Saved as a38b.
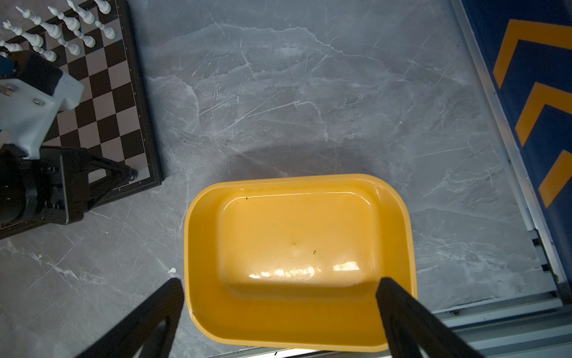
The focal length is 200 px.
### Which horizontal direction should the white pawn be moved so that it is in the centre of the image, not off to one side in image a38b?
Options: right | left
right

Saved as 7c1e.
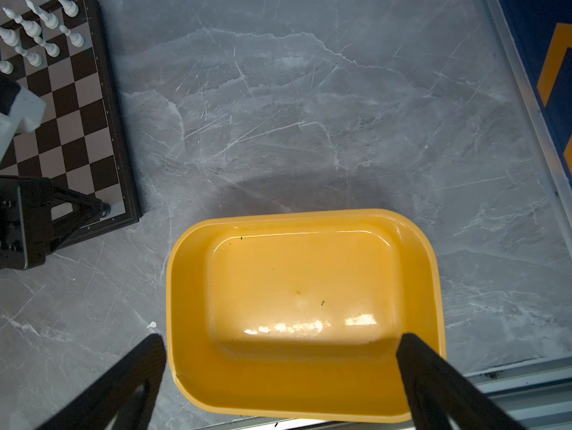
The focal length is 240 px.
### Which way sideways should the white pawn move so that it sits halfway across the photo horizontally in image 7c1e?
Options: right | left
right

